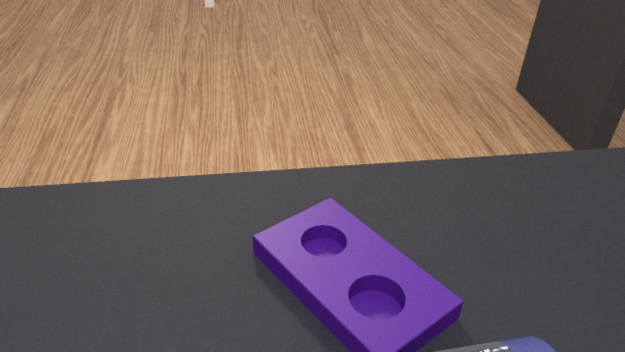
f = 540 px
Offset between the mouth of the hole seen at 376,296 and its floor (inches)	0.4 inches
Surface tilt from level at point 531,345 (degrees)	28 deg
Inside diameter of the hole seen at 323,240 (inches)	1.0 inches
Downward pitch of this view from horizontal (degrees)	36 deg
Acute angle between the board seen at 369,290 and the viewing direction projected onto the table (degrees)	40 deg
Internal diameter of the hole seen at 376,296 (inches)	1.1 inches
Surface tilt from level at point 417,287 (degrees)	0 deg
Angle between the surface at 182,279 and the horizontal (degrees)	0 deg
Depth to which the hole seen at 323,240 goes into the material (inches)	0.4 inches
